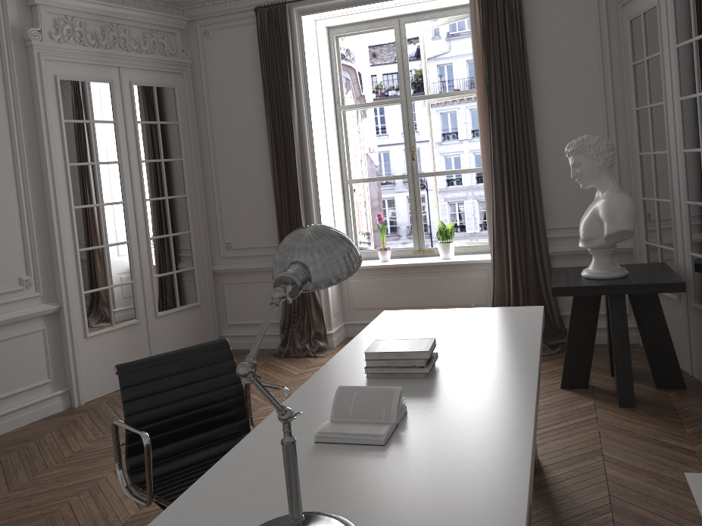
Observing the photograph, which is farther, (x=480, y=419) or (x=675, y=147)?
(x=675, y=147)

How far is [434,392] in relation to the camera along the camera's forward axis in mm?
2457

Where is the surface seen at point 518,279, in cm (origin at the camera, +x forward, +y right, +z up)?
(550, 137, -13)

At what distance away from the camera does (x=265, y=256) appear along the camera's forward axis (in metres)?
6.27

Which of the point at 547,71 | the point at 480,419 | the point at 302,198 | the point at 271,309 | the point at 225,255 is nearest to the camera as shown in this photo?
the point at 271,309

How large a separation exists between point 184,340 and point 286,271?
4.86 meters

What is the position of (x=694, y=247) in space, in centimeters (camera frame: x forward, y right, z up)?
(429, 220, 10)

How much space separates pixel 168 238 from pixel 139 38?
1747 millimetres

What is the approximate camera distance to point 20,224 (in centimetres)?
484

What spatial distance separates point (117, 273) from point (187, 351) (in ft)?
9.95

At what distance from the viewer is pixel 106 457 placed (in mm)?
4144

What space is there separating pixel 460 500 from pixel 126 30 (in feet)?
16.6

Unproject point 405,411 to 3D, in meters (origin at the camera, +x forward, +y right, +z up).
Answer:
(2.27, 0.18, -0.49)

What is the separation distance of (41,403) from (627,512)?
13.1 ft

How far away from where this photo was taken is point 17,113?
479 cm

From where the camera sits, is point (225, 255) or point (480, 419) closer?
point (480, 419)

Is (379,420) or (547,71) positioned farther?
(547,71)

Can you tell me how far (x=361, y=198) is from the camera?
9.43 meters

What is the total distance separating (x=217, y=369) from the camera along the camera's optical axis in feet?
9.13

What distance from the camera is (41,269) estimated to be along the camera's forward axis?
16.4 feet

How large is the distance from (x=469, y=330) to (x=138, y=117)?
3703mm

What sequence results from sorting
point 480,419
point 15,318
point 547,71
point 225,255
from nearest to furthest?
point 480,419
point 15,318
point 547,71
point 225,255

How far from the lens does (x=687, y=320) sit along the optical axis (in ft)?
14.8
